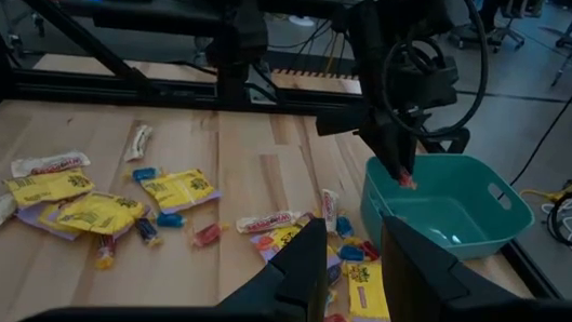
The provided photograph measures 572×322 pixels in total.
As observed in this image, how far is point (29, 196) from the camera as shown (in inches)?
16.36

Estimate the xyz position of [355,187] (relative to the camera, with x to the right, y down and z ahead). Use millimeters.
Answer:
(108, 41, 540)

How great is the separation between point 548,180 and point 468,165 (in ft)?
7.266

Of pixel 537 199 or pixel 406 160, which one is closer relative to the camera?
pixel 406 160

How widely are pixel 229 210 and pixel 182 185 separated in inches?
2.82

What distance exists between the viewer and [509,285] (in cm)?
42.6

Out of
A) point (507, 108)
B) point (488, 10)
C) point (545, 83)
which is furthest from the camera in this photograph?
point (488, 10)

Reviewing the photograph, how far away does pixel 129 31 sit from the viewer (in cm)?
90.2

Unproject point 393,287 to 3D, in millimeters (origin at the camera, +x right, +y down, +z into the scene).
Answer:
(27, 32, 85)

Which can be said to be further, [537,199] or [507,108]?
[507,108]

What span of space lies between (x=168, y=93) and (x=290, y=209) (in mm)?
322

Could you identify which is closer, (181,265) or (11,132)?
(181,265)

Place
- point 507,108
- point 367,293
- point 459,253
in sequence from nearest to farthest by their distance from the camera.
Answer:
point 367,293 < point 459,253 < point 507,108

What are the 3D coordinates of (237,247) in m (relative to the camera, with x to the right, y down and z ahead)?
(-0.057, 0.104, 0.421)

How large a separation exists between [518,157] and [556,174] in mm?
257

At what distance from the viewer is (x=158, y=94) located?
2.075 feet

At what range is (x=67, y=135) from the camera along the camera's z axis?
54.4 cm

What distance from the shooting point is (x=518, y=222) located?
43.6 cm

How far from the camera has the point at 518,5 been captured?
411.2 centimetres

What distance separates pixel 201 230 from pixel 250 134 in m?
0.230

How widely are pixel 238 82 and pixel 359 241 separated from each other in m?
0.357

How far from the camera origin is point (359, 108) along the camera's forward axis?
38.0 centimetres

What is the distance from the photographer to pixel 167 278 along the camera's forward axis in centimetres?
37.7
